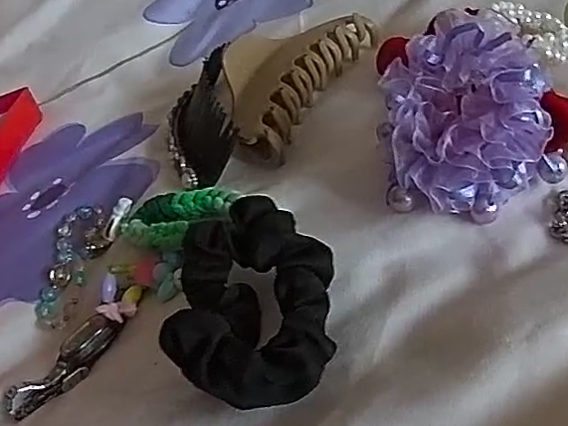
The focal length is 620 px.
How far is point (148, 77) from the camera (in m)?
0.44
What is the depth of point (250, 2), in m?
0.43
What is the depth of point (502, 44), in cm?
21.6
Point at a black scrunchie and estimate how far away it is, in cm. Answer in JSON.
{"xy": [212, 336], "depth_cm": 18.5}
